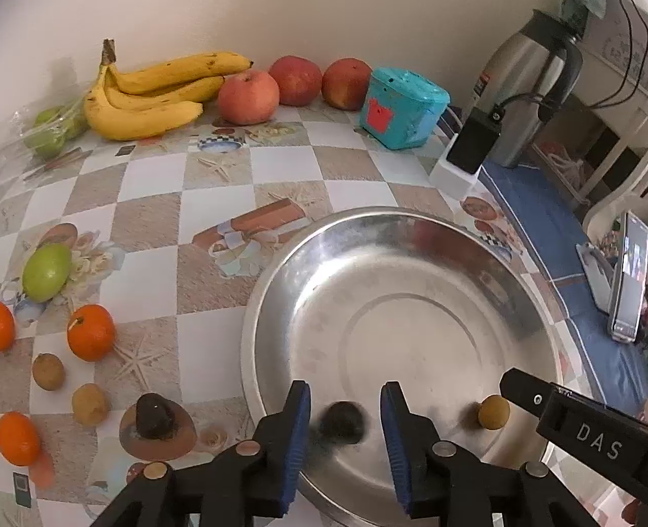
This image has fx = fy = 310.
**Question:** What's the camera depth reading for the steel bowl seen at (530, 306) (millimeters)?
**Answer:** Approximately 219 mm.

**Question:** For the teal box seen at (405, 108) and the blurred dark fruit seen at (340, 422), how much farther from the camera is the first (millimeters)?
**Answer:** The gap is 147 mm.

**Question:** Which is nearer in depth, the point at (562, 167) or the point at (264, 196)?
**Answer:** That's the point at (264, 196).

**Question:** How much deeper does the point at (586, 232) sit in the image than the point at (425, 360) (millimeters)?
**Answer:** The point at (586, 232) is farther by 182 mm.

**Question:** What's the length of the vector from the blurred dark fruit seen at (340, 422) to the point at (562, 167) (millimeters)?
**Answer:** Straight line: 634 mm.

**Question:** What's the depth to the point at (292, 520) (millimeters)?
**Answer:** 133 mm, roughly.

